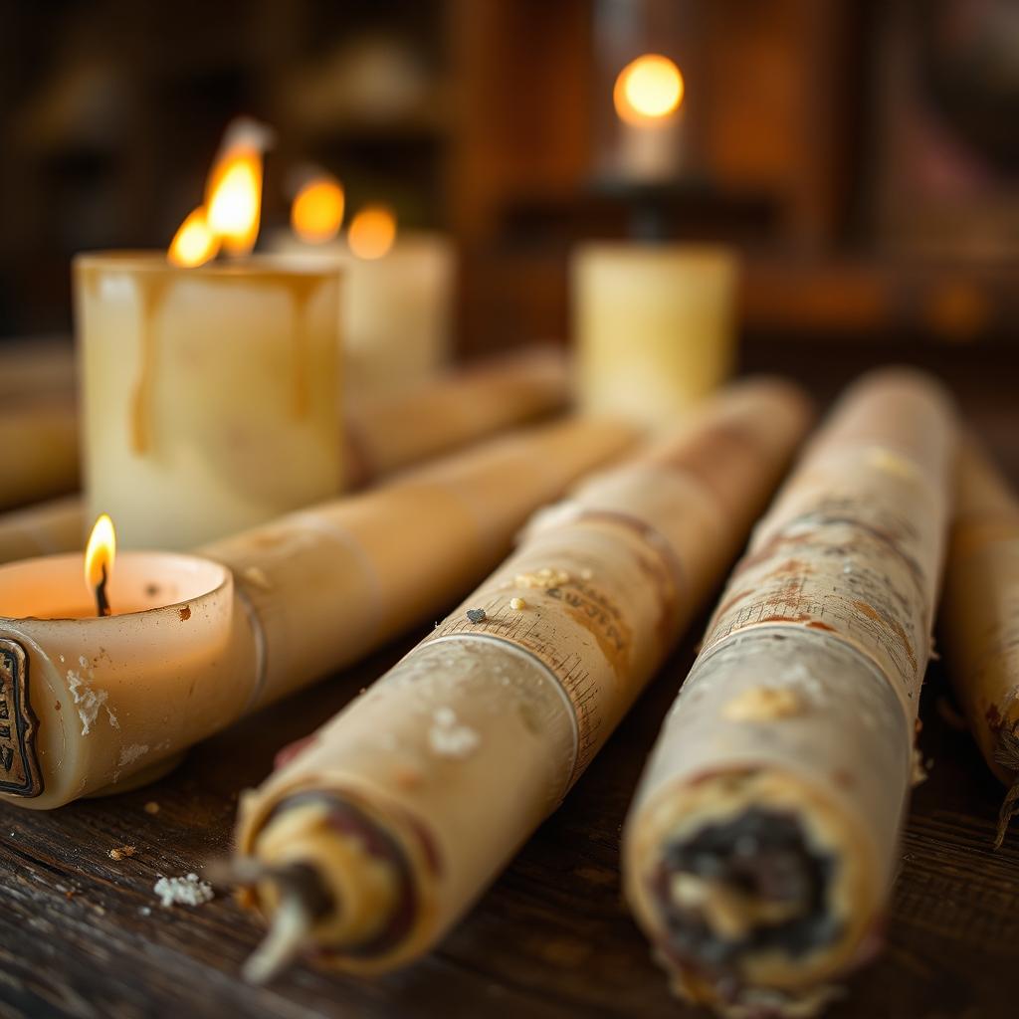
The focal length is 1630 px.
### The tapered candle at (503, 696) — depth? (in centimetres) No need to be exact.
31 centimetres.

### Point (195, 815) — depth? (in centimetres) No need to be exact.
35 centimetres.

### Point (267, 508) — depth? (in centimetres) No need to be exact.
44 centimetres.

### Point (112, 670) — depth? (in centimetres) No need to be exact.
32 centimetres.

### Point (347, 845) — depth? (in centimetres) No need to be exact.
27 centimetres.

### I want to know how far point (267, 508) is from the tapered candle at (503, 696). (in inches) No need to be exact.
6 inches.

